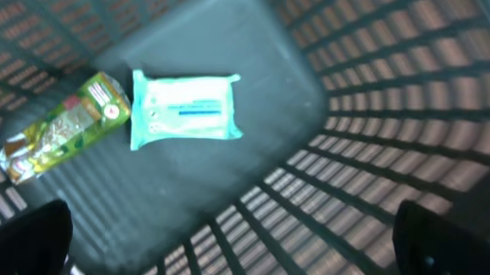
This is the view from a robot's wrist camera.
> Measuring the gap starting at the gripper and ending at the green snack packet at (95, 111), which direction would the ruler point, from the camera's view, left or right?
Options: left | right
left
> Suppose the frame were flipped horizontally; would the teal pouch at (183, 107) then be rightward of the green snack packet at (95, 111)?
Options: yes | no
no
